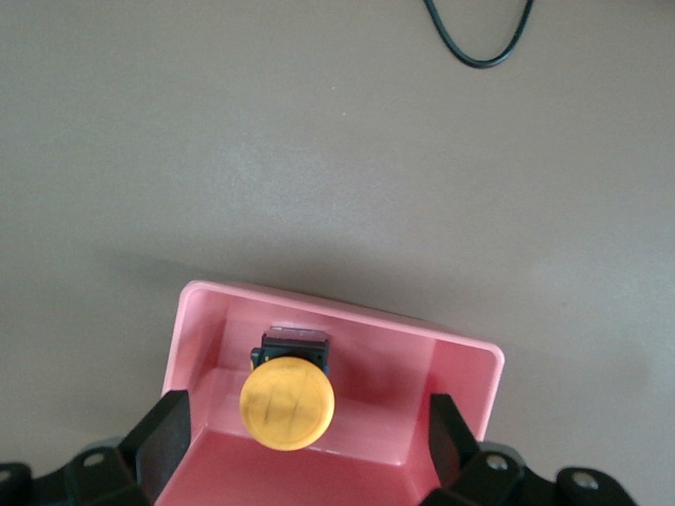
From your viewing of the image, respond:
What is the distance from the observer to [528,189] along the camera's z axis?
0.249 m

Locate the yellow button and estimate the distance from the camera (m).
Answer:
(286,402), 0.164 m

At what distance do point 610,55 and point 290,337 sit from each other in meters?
0.256

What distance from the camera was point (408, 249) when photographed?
0.246m

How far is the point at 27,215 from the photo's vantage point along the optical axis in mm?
232

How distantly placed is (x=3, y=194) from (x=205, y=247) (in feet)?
0.383

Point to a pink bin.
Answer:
[338, 306]

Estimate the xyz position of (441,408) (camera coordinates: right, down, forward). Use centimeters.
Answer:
(3.3, 5.0, 13.3)

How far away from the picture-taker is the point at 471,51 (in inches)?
9.55

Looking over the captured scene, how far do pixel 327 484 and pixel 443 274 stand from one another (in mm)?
136

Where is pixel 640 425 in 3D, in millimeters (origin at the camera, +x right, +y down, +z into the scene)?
(194, 110, 261)

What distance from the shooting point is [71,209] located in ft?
0.764

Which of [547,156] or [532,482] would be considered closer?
[532,482]

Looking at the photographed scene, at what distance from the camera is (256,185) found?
0.239 m

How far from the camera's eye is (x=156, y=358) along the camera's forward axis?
0.787 feet

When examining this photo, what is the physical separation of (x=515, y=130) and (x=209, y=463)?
259 millimetres

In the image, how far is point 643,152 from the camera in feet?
0.827
